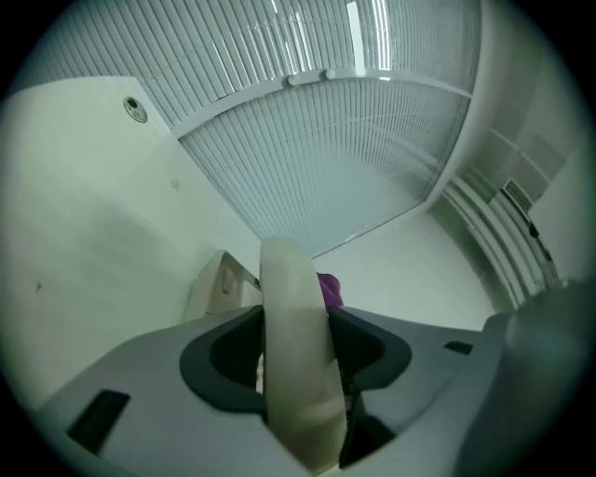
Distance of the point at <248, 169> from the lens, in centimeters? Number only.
44
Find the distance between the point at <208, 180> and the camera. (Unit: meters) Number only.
0.41
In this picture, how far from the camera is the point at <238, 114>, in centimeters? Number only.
30
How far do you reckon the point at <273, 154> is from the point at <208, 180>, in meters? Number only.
0.24
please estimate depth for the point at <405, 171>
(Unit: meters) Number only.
0.75
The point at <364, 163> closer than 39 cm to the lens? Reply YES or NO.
NO
